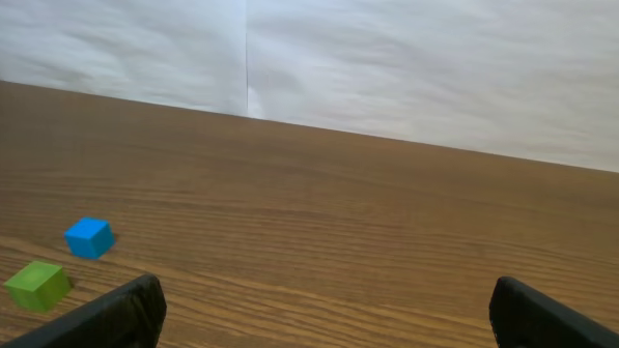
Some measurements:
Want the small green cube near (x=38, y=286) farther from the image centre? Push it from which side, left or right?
Right.
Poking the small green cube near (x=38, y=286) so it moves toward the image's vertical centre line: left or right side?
Left.
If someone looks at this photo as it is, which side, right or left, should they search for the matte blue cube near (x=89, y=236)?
Left.
